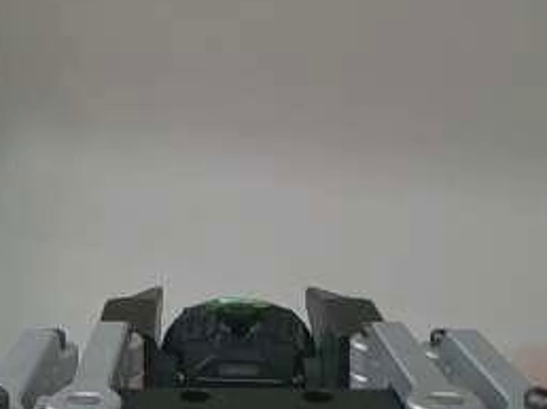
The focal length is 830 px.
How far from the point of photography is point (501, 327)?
34.2 cm

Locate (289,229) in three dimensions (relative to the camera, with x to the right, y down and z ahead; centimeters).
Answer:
(0.7, 1.1, 38.8)

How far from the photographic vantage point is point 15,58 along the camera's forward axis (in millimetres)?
479

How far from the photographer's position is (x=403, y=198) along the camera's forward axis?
360 millimetres

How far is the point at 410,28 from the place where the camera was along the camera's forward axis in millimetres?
356

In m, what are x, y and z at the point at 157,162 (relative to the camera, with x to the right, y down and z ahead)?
(-0.060, -0.022, 0.426)

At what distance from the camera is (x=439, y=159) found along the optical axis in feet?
1.155

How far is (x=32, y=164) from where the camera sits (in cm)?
47.4

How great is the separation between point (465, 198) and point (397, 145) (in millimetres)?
36

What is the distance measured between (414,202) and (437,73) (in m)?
0.055

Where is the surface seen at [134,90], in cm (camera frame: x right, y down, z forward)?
(-7.4, -6.1, 43.4)

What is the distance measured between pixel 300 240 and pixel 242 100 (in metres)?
0.073

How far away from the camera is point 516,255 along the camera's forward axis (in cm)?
33.8

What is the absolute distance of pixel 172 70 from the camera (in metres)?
0.420

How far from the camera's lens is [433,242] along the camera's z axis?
35.4 centimetres

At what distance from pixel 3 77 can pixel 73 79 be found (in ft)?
0.195

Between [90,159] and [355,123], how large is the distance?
0.520 feet
